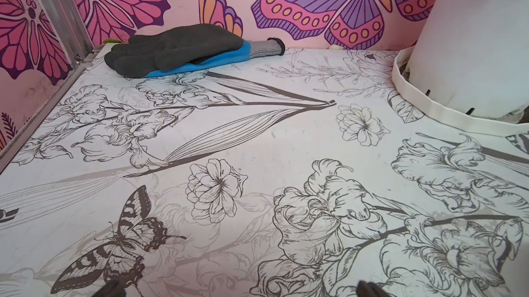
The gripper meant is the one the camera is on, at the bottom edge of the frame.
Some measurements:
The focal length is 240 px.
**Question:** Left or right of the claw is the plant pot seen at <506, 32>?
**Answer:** My answer: right.

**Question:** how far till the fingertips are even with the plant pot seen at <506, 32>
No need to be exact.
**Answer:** About 7 in along the axis.

